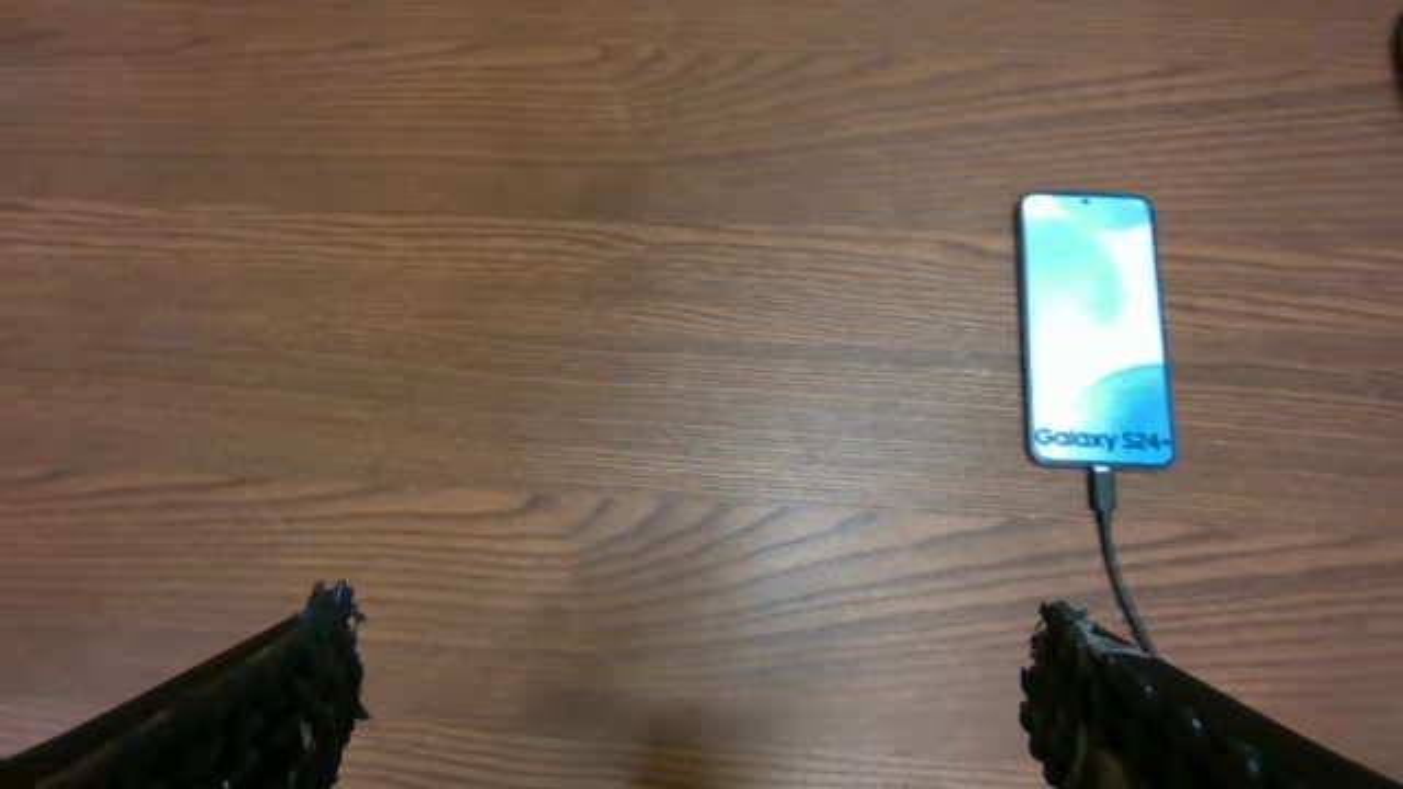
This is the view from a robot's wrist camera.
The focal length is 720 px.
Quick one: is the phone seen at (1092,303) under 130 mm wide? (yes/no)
yes
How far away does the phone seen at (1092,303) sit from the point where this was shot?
Looks like 393 mm.
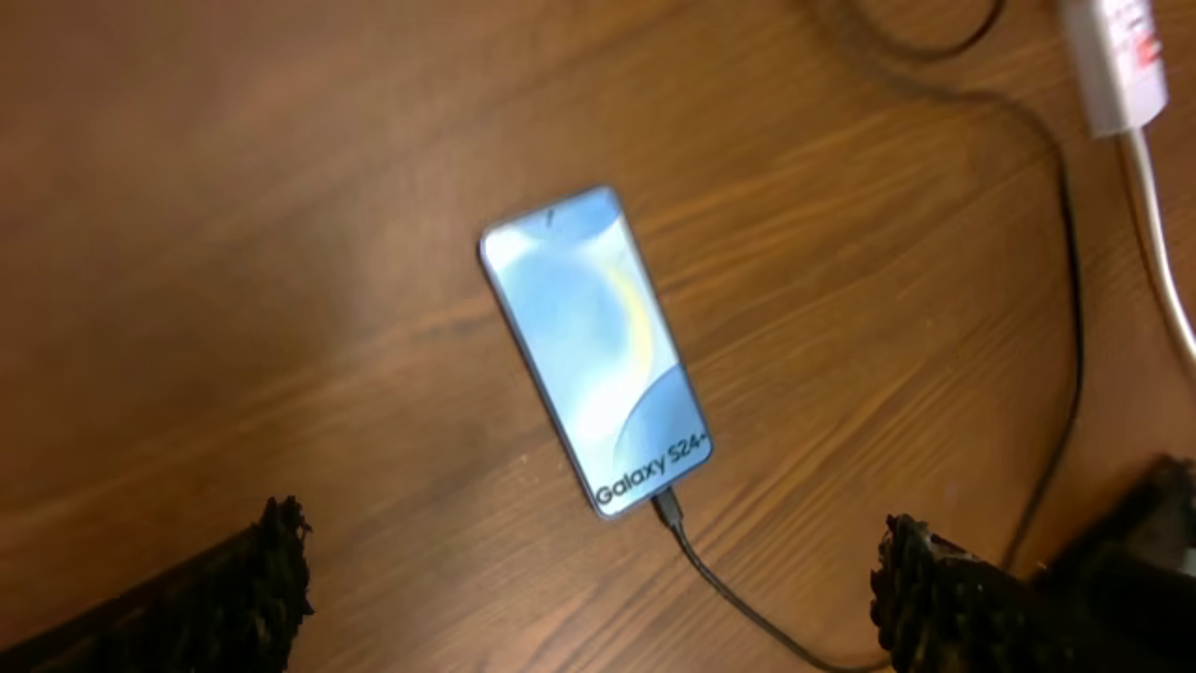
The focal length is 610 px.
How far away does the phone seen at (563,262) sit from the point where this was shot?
Looks like 296 mm.
